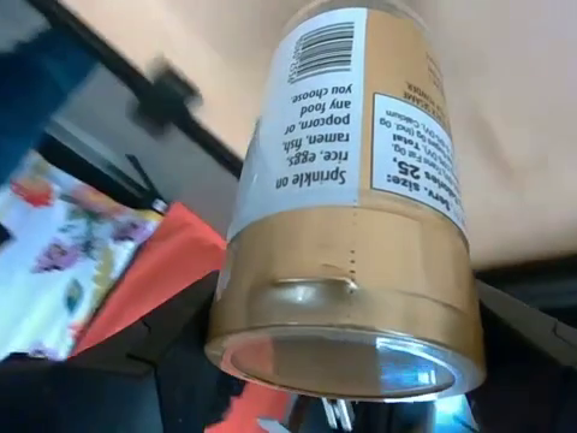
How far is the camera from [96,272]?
59.55 inches

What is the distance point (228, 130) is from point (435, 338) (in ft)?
0.589

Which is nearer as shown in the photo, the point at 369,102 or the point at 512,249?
the point at 369,102

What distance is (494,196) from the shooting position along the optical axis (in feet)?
0.632

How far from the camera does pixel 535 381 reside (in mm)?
65

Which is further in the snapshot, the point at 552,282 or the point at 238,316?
the point at 552,282

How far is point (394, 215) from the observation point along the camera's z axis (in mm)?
71

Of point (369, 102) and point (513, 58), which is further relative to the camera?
point (513, 58)

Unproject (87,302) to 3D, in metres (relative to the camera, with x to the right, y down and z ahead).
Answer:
(-0.745, 0.318, 1.454)

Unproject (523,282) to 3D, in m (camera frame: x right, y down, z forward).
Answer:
(0.138, 0.038, 0.223)

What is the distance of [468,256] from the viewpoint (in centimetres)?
8.1

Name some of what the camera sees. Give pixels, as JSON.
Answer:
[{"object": "tan band", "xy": [275, 302]}]

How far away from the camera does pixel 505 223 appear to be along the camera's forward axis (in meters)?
0.204

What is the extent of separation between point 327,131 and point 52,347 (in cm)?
156.5

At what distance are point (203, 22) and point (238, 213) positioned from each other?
121mm

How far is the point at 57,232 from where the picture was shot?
4.838 ft

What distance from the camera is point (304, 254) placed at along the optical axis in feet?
0.225

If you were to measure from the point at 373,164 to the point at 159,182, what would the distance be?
1834mm
